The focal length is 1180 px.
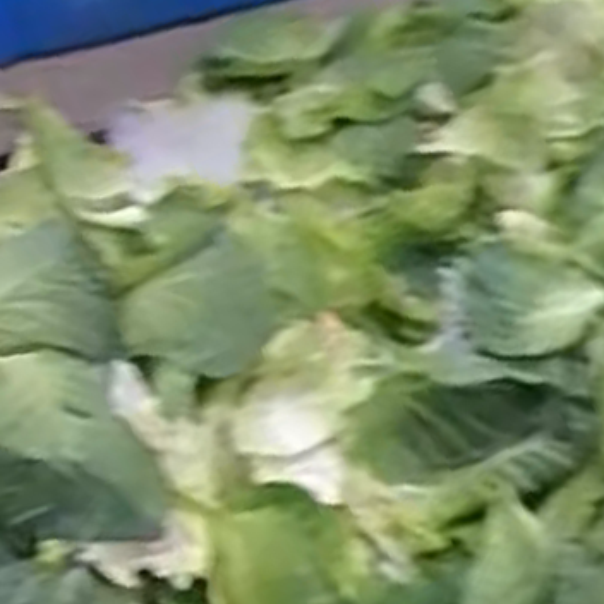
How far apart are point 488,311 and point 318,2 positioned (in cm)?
73.2

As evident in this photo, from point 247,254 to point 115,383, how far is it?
0.507 ft

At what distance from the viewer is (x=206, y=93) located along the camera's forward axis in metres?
1.42

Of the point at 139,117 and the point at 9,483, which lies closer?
the point at 9,483

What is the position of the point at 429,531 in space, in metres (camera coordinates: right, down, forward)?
(0.097, 0.173, 0.925)

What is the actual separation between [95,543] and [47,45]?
0.91 m

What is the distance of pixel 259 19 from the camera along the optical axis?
60.02 inches

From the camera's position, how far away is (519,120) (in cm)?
124.4

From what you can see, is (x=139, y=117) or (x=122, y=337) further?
(x=139, y=117)

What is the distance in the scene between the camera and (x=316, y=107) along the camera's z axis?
126.9 cm

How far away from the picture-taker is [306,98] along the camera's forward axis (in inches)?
50.27

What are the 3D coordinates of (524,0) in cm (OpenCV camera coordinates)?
(26.4, -35.6, 137.4)

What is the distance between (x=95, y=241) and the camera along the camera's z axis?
3.168 ft

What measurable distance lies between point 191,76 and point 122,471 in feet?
2.23

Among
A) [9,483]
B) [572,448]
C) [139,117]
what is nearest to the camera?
[9,483]

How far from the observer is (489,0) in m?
1.37

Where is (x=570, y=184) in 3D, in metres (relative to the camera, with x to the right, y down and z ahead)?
(0.265, -0.116, 1.164)

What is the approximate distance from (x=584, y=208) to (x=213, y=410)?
0.40 metres

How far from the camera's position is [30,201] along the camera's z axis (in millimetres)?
989

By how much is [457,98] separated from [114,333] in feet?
1.92

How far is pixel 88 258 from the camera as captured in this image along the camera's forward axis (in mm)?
932

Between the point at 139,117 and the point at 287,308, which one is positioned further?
the point at 139,117

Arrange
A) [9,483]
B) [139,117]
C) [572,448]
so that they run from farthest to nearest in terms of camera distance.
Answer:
[139,117]
[572,448]
[9,483]
